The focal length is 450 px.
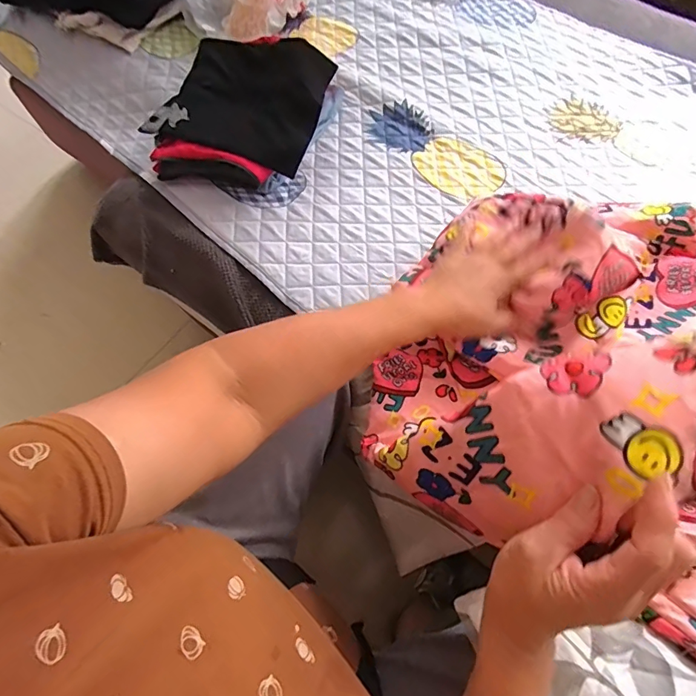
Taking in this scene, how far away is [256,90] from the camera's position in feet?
2.28

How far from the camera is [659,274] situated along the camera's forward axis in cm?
55.2

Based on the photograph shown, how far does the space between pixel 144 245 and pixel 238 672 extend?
2.003ft

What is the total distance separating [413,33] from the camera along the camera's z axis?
2.813 feet

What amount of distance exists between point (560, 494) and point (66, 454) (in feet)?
0.99

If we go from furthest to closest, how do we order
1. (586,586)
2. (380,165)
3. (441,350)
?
(380,165), (441,350), (586,586)

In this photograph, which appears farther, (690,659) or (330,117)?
(330,117)

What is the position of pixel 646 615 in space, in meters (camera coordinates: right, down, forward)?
(0.251, 0.225, 0.376)

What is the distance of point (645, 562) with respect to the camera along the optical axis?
0.25 m

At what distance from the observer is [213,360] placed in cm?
34.2

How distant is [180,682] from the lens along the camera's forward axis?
0.758 ft

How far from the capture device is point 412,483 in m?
0.41

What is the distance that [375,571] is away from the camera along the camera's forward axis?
1249 millimetres

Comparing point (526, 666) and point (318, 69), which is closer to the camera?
point (526, 666)

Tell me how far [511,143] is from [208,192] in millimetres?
502

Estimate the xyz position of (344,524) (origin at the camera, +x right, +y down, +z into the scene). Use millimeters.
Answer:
(-10, 515, 1305)

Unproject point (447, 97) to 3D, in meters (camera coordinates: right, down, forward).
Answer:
(0.175, -0.439, 0.784)

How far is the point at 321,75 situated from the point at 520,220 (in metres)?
0.40

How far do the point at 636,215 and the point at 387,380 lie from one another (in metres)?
0.39

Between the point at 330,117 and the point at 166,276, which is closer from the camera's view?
the point at 166,276

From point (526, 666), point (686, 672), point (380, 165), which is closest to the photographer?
point (526, 666)

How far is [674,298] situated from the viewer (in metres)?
0.54

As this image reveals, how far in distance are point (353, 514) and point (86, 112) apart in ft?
3.84
